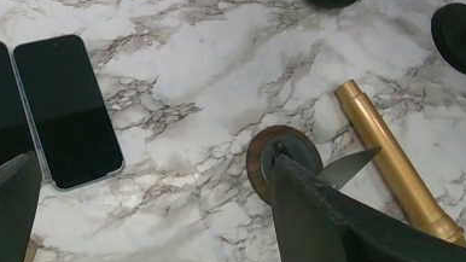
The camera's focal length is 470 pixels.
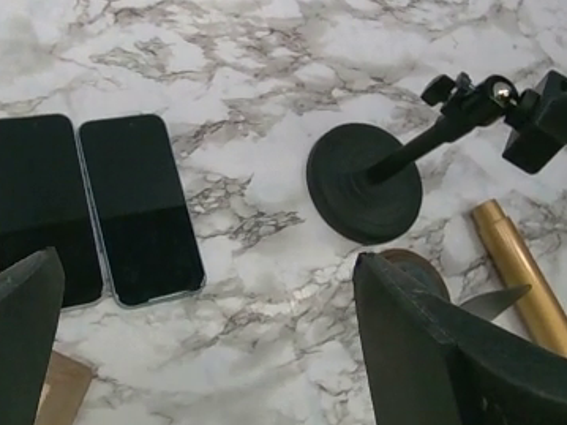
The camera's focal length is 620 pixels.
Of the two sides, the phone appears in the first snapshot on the left.
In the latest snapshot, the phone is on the left.
